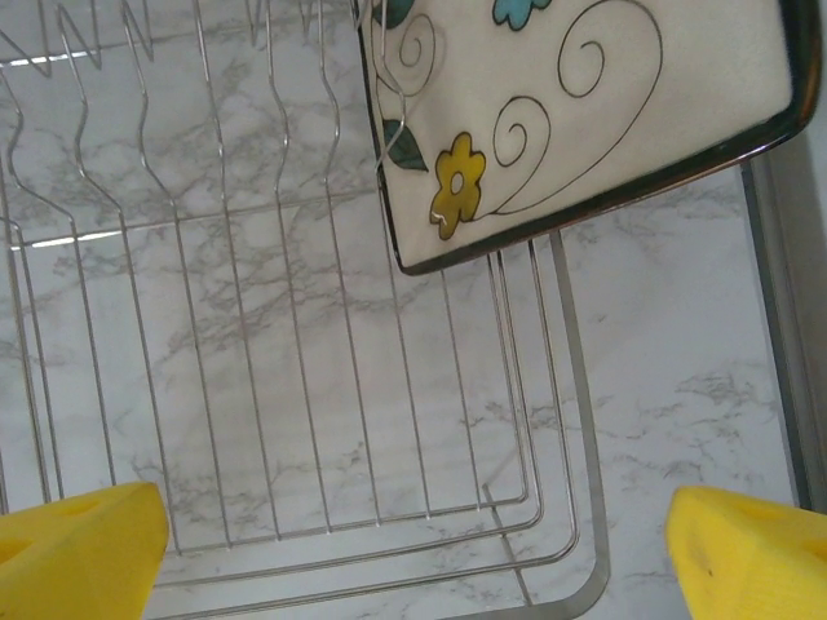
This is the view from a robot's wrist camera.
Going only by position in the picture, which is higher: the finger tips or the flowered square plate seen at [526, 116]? the flowered square plate seen at [526, 116]
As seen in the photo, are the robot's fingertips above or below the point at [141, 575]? above
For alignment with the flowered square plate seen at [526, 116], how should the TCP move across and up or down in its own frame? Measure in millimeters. 41 mm to the right, 60 mm up
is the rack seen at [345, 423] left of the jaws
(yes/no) yes
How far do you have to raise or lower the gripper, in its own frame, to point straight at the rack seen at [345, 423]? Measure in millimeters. 125 mm down
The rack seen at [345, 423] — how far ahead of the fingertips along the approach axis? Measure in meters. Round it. 0.19 m
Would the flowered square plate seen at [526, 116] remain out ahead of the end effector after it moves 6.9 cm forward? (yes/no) yes
